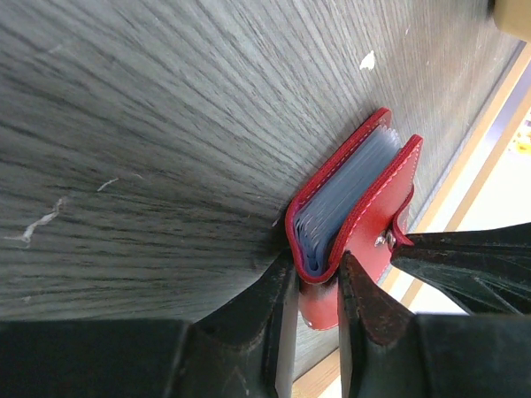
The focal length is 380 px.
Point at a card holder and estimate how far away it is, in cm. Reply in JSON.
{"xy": [314, 263], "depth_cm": 13.0}
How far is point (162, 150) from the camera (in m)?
0.074
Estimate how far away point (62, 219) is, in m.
0.063
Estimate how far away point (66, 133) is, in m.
0.057
